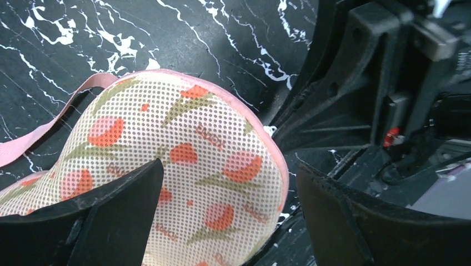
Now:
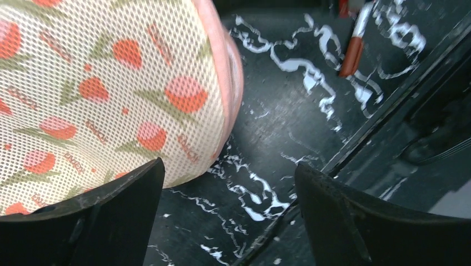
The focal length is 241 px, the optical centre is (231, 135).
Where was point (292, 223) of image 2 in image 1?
[289, 230]
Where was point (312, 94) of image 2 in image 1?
hidden
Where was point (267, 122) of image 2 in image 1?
hidden
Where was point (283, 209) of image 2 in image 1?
[284, 218]
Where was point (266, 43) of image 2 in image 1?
[284, 73]
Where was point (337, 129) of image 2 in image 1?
[333, 151]
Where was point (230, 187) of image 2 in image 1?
hidden
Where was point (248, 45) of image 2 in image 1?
[268, 73]
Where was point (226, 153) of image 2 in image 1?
hidden
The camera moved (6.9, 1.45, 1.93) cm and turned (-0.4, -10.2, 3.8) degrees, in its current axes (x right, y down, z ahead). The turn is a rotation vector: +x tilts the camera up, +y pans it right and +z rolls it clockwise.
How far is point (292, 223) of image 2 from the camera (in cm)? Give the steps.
Match in image 1: (289, 230)
Lens distortion: small
Corrected for the turn = (289, 230) rotated by (0.4, 10.2, -3.8) degrees = (343, 228)
Disparity in x = 343 - 292 = 51 px
Pixels from centre = 343 - 231 = 112 px
Depth = (focal length * move right - pixels from centre * move ahead) / disparity = (241 * 6.9 - 112 * 1.93) / 51 = (1662.9 - 216.16) / 51 = 1446.74 / 51 = 28.4 cm
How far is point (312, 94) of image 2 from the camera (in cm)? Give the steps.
Match in image 1: hidden, so can't triangulate
Depth by eye ≈ 25.6 cm
